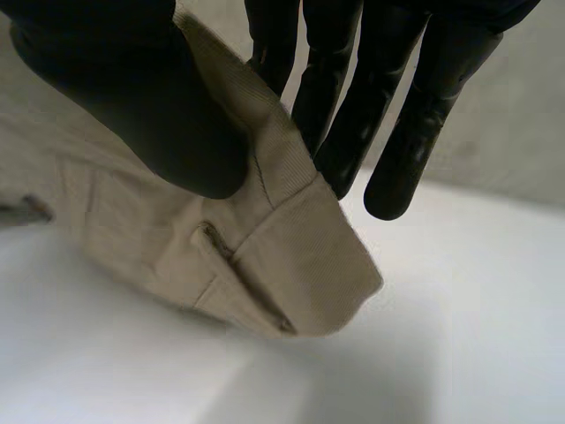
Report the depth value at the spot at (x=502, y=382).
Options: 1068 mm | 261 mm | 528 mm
261 mm
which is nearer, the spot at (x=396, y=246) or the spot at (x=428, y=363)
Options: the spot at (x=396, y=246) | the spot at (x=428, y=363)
the spot at (x=428, y=363)
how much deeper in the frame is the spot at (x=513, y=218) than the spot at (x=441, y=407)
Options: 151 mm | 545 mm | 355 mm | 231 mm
231 mm
